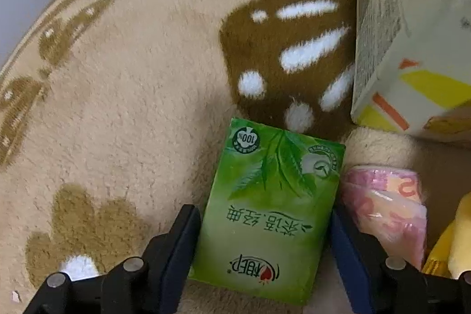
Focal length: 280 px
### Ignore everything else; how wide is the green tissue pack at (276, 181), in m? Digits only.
0.049

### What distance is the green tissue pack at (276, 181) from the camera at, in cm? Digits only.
11.1

